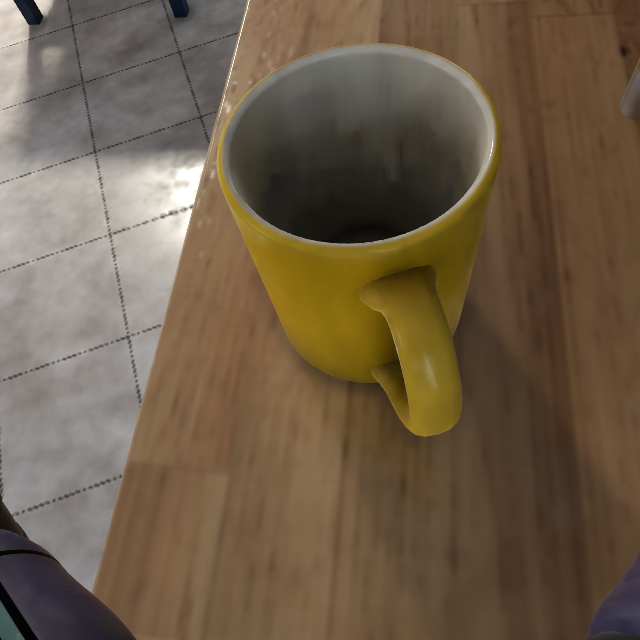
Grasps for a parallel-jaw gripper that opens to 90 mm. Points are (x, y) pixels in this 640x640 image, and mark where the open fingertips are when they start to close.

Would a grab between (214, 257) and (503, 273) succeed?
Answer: Yes

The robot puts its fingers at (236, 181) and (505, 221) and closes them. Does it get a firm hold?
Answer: Yes

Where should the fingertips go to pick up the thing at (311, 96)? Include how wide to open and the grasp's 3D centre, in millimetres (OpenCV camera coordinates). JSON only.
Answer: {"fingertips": [[220, 222], [500, 259]], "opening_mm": 90, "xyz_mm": [10, -25, 177]}

